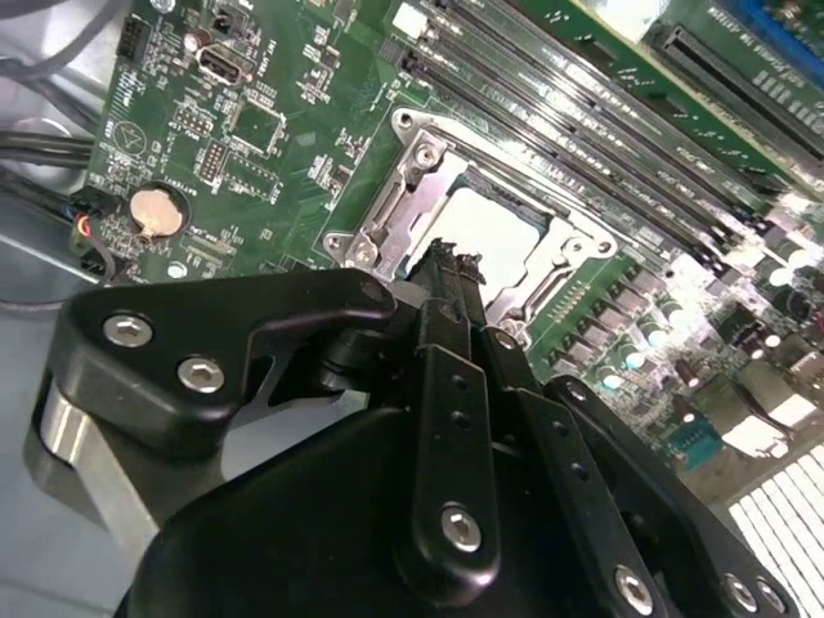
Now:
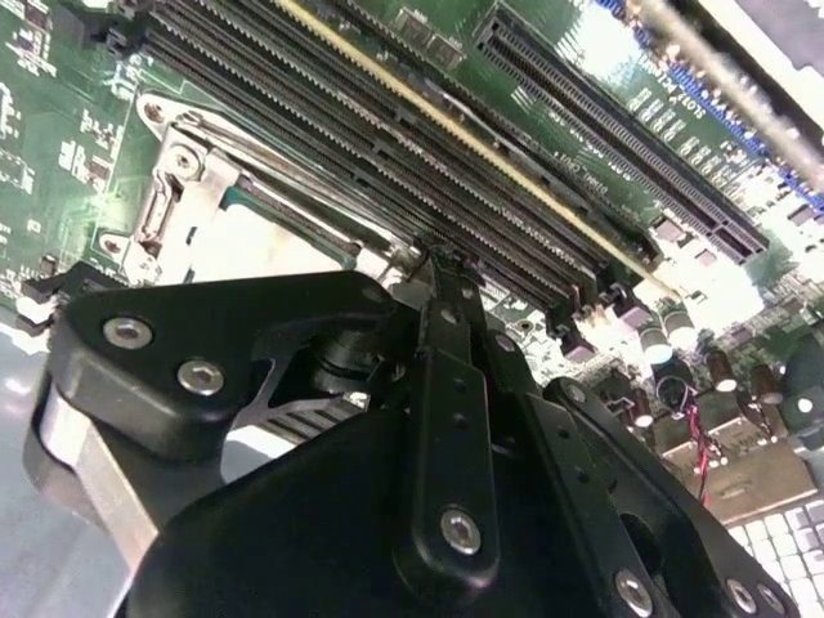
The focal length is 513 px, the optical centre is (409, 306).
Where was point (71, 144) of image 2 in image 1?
[323, 157]
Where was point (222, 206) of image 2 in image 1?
[448, 192]
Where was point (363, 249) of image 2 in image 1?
[555, 217]
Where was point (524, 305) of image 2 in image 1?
[672, 251]
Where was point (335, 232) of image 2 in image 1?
[536, 205]
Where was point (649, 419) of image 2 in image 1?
[777, 338]
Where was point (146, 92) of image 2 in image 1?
[399, 107]
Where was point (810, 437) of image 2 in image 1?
out of view
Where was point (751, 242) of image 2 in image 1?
out of view
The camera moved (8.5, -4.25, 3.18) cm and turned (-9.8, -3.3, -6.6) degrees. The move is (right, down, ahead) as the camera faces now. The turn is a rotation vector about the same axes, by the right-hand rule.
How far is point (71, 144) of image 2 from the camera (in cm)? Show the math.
In image 1: (323, 157)
Lens distortion: small
Without the rotation = (323, 157) rotated by (9.8, 3.3, 6.6) degrees = (372, 50)
Parallax in x = 372 - 71 = 301 px
Pixels from centre = 372 - 409 = -37 px
Depth = (focal length * move right - pixels from centre * move ahead) / parallax = (513 * 8.5 - (-37) * 3.18) / 301 = (4360.5 - (-117.66)) / 301 = 4478.16 / 301 = 14.9 cm
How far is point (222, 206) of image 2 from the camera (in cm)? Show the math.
In image 1: (448, 192)
Lens distortion: small
Without the rotation = (448, 192) rotated by (9.8, 3.3, 6.6) degrees = (500, 102)
Parallax in x = 500 - 222 = 278 px
Pixels from centre = 500 - 409 = 91 px
Depth = (focal length * move right - pixels from centre * move ahead) / parallax = (513 * 8.5 - 91 * 3.18) / 278 = (4360.5 - 289.38) / 278 = 4071.12 / 278 = 14.6 cm
